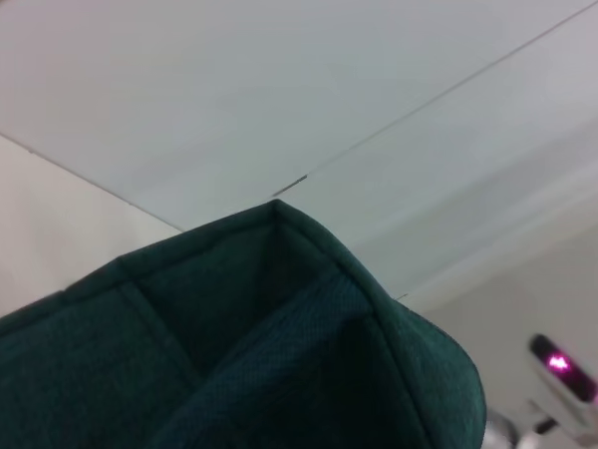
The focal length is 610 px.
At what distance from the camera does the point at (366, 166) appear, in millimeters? 703 mm
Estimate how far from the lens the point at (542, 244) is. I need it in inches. 56.4 in
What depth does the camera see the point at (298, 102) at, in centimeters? 53.9 cm
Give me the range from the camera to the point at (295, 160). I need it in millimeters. 628 mm
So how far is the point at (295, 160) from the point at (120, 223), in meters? 0.188 m
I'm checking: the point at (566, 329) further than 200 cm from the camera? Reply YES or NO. NO
